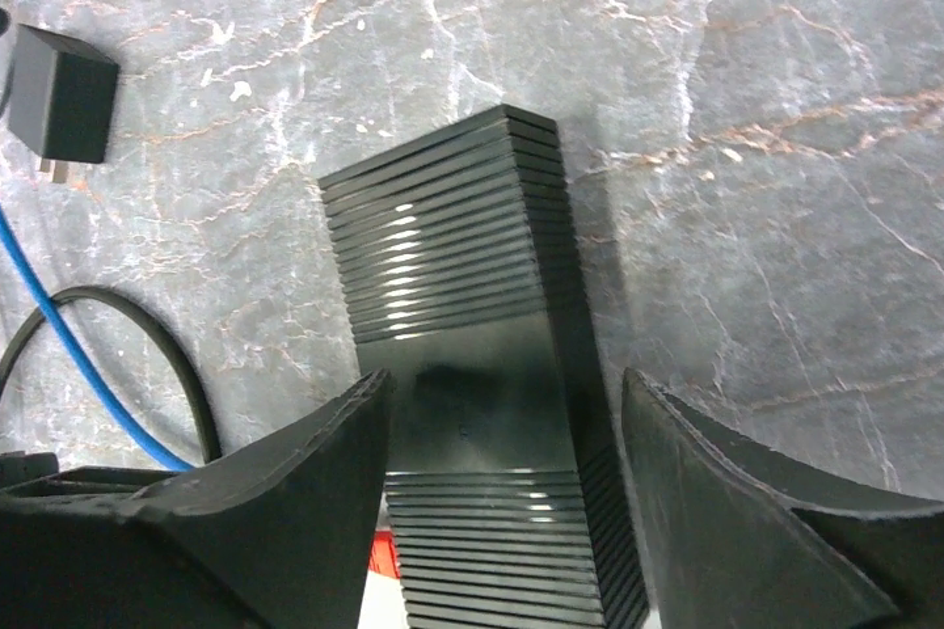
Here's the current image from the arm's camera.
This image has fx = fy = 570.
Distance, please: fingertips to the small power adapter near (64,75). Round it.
24 centimetres
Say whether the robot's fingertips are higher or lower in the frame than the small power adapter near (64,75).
lower
